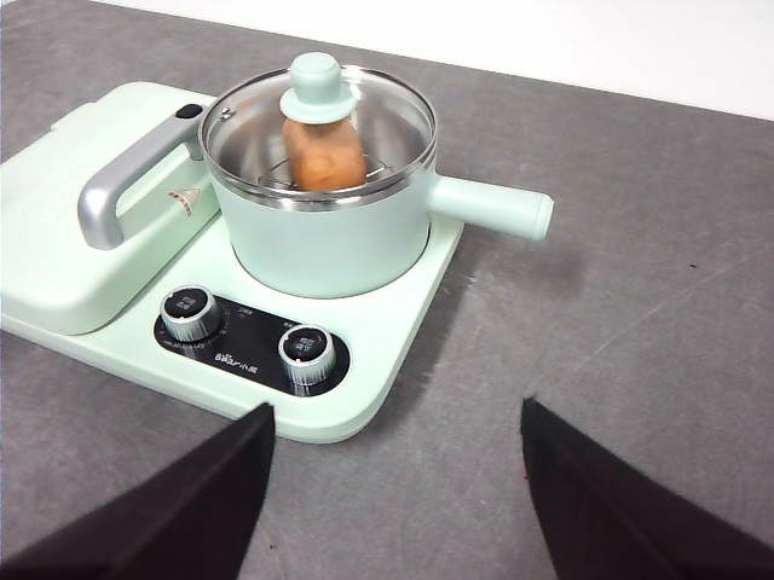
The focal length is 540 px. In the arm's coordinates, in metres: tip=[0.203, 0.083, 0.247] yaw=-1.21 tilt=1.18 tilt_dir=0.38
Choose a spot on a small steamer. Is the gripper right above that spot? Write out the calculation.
Small steamer: at (328, 236)
Going straight down, the gripper lands: below the picture
Gap right in the picture ~ -0.049 m
Gap up in the picture ~ 0.198 m
Picture right, in the arm's axes = (cos(yaw), sin(yaw)) = (cos(-1.21), sin(-1.21)) = (0.353, -0.936)
Picture up, in the arm's axes = (-sin(yaw), cos(yaw)) = (0.936, 0.353)
Move = gap right * picture right + gap up * picture up = -0.049 * (0.353, -0.936) + 0.198 * (0.936, 0.353) = (0.168, 0.116) m
Target = tip + move = (0.203, 0.083) + (0.168, 0.116) = (0.371, 0.199) m
Distance to move = sqrt(0.168**2 + 0.116**2) = 0.204 m
Lined up (within 0.02 m)? 0.204 >= 0.02, so no
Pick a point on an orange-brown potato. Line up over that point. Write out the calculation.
Orange-brown potato: at (324, 152)
Going straight down, the gripper lands: below the picture
Gap right in the picture ~ -0.053 m
Gap up in the picture ~ 0.256 m
Picture right, in the arm's axes = (cos(yaw), sin(yaw)) = (cos(-1.21), sin(-1.21)) = (0.353, -0.936)
Picture up, in the arm's axes = (-sin(yaw), cos(yaw)) = (0.936, 0.353)
Move = gap right * picture right + gap up * picture up = -0.053 * (0.353, -0.936) + 0.256 * (0.936, 0.353) = (0.221, 0.140) m
Target = tip + move = (0.203, 0.083) + (0.221, 0.140) = (0.424, 0.223) m
Distance to move = sqrt(0.221**2 + 0.140**2) = 0.262 m
Lined up before moving (within 0.02 m)? 0.262 >= 0.02, so no
